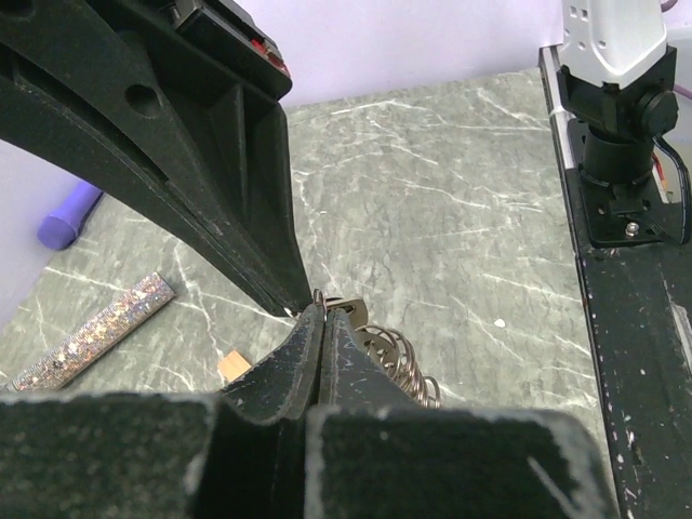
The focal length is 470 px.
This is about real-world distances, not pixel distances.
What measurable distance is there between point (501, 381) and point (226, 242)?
31.9 centimetres

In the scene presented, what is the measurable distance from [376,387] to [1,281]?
2.377 feet

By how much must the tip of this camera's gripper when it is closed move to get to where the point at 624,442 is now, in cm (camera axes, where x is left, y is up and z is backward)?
(-21.1, -11.7, -19.0)

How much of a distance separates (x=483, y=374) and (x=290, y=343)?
331 millimetres

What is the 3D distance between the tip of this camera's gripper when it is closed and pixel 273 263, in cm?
2.5

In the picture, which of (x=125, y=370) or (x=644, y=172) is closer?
(x=644, y=172)

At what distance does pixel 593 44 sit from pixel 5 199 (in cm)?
72.8

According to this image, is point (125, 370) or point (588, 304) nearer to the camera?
point (588, 304)

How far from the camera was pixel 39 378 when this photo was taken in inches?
19.45

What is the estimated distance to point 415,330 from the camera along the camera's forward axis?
0.449 m

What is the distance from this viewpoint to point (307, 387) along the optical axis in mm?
85

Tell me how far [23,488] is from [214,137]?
14.2cm

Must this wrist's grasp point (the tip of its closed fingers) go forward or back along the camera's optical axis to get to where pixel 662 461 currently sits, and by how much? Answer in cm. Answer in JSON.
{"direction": "forward", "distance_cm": 17.5}

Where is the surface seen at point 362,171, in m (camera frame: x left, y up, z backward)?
(-0.022, 0.117, -0.623)

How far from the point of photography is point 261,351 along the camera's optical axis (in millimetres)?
482

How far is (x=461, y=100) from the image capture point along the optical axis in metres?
0.667

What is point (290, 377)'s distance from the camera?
0.089m

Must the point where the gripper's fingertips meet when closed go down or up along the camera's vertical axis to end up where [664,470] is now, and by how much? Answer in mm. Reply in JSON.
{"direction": "down", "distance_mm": 129}

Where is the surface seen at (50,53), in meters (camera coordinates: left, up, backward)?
(0.072, 0.050, -0.113)

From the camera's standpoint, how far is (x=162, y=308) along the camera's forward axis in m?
0.560

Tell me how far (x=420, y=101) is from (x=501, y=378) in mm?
450

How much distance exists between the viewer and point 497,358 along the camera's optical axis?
0.407m

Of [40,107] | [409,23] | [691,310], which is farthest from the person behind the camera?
[409,23]

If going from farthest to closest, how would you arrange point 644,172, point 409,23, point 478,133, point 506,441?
1. point 409,23
2. point 478,133
3. point 644,172
4. point 506,441

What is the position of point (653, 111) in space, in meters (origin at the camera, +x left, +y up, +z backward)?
(-0.255, 0.122, -0.382)

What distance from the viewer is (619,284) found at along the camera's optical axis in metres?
0.418

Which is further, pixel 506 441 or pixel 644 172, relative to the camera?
pixel 644 172
